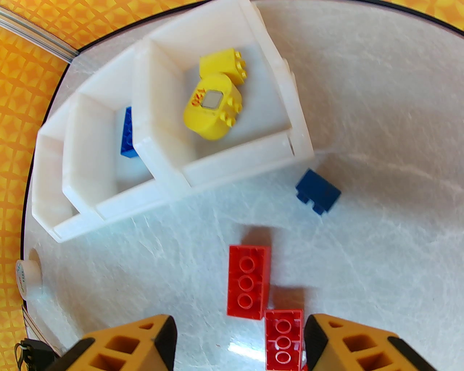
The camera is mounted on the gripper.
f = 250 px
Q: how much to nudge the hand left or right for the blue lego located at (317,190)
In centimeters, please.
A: 6.0cm to the right.
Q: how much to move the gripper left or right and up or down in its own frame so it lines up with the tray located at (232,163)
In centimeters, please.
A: 0.3cm to the left and 2.1cm up.
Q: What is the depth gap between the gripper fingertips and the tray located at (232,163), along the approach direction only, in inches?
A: Approx. 5.0in.
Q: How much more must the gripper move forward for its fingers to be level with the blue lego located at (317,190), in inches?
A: Approx. 4.0in.
